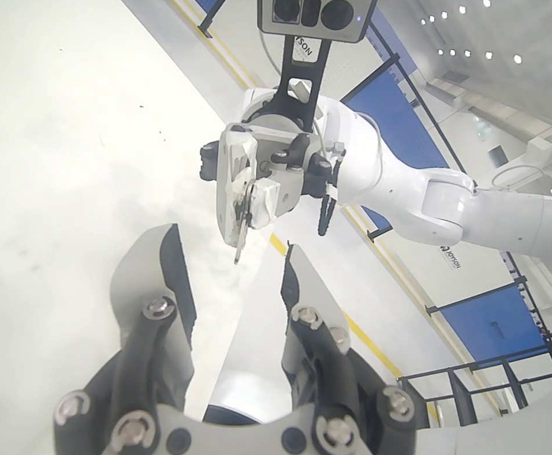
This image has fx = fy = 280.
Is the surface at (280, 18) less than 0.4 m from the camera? yes
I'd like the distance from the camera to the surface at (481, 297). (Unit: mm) Somewhere near 3594 mm.
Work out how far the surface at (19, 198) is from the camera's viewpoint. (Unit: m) I'd estimate 0.231 m.
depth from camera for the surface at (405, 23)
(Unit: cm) Roughly 533.4 cm from the viewpoint.
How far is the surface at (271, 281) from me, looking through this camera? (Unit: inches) About 66.2 in from the camera.
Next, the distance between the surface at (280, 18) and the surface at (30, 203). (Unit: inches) It's about 10.5 in.
